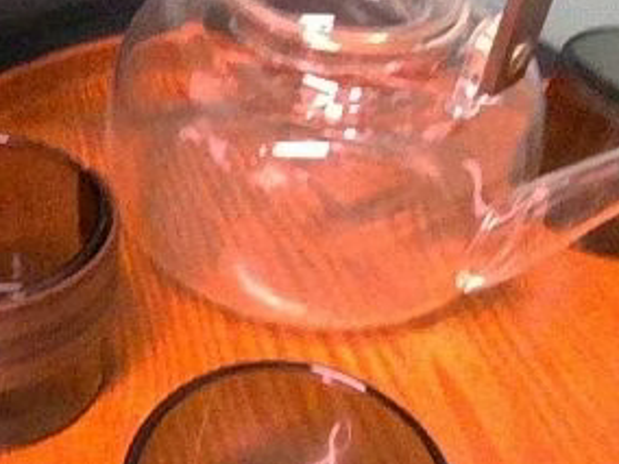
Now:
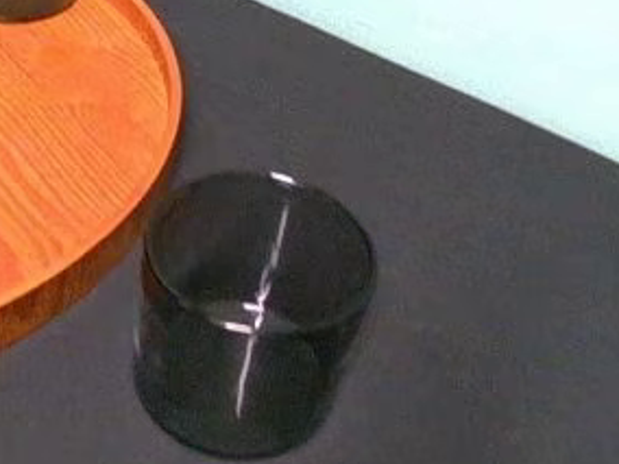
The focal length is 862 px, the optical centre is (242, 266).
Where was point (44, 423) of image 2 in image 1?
out of view
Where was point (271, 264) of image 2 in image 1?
out of view
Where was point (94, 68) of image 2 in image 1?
out of view
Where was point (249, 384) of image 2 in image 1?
out of view
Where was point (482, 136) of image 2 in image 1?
out of view
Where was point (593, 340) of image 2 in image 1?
out of view
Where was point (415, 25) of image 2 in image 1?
out of view
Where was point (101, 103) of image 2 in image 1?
out of view
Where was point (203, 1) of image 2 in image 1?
out of view
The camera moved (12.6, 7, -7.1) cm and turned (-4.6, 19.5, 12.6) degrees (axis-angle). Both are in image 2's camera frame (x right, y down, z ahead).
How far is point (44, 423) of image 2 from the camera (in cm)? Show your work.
Same point in image 1: out of view, so can't triangulate
Estimated depth: about 25.5 cm
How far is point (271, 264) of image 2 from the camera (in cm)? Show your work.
Same point in image 1: out of view, so can't triangulate
Estimated depth: about 27.9 cm
